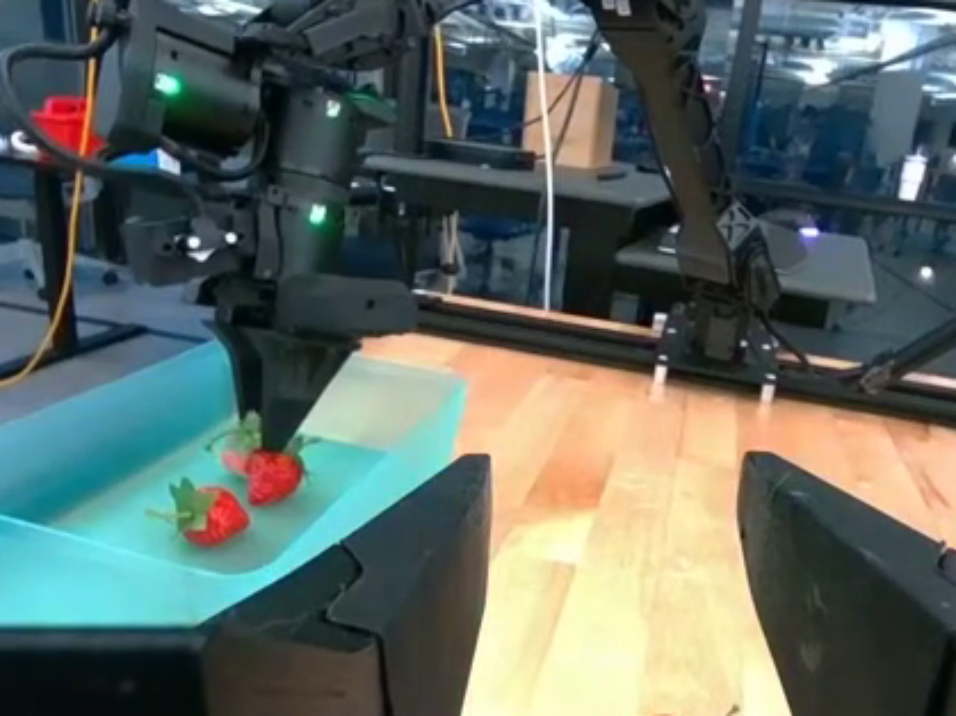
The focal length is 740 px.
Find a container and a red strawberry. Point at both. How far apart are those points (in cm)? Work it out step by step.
Container: pixel (39, 548), depth: about 30.2 cm
Red strawberry: pixel (208, 516), depth: about 40.0 cm
Offset across the image: about 2.6 cm
Depth offset = 40.0 - 30.2 = 9.8 cm
Distance = sqrt(offset across the image^2 + depth offset^2) = sqrt(2.6^2 + 9.8^2) = 10.1 cm
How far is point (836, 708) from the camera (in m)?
0.077
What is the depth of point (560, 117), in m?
1.291
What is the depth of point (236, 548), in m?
0.412
